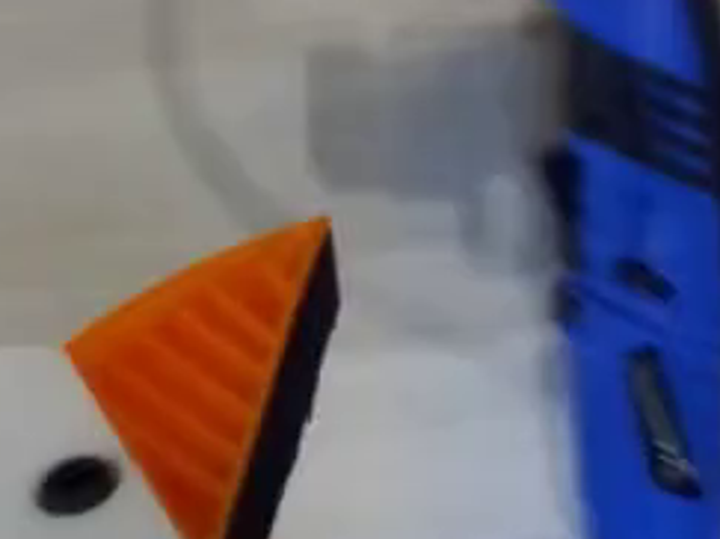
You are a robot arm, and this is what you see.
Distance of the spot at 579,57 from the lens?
The spot at 579,57 sits about 27.0 centimeters away.
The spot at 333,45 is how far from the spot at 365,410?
11.3 centimeters or so.
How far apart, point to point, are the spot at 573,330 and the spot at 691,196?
Best guess: 5.0 centimeters.
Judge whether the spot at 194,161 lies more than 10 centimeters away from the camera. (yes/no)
yes
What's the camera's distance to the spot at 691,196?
Roughly 27.1 centimeters.
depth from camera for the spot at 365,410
I'd say 34.2 centimeters.
